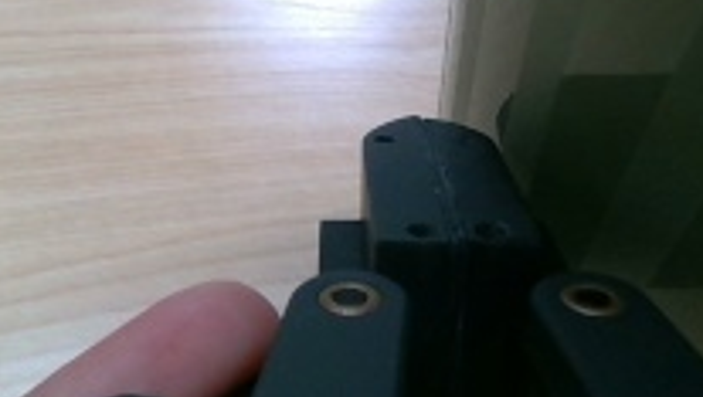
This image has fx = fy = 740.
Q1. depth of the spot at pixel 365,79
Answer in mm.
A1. 248 mm

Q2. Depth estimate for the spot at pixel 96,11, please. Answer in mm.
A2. 259 mm

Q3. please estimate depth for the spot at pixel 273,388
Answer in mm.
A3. 62 mm

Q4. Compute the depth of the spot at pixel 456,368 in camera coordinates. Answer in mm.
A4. 85 mm

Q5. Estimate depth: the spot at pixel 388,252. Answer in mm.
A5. 82 mm

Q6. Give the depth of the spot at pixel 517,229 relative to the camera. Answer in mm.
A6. 83 mm

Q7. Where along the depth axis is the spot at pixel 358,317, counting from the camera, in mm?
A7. 70 mm

